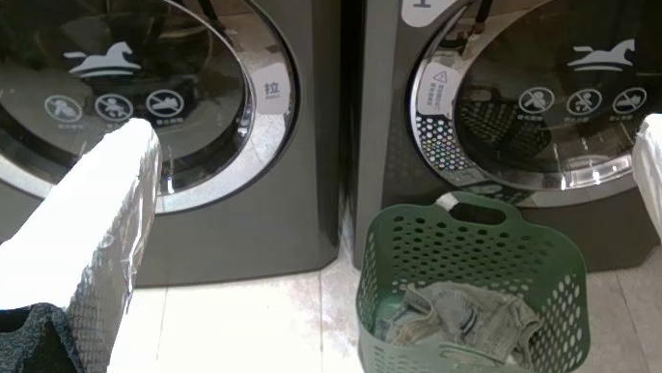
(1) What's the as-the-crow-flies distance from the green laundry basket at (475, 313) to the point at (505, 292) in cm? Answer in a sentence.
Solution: Between the green laundry basket at (475, 313) and the point at (505, 292), the distance is 8 cm.
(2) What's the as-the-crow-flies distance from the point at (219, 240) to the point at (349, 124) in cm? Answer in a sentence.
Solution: Between the point at (219, 240) and the point at (349, 124), the distance is 35 cm.
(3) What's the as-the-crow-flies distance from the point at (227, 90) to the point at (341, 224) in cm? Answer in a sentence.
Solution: Between the point at (227, 90) and the point at (341, 224), the distance is 58 cm.
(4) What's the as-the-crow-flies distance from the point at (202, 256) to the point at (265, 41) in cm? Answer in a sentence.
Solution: Between the point at (202, 256) and the point at (265, 41), the distance is 57 cm.
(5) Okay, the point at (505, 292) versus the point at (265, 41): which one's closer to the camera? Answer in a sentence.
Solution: The point at (505, 292) and the point at (265, 41) differ in depth, and the closer of them is the point at (265, 41).
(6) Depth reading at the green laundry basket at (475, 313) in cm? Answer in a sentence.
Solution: The image puts the green laundry basket at (475, 313) at a depth of 125 cm.
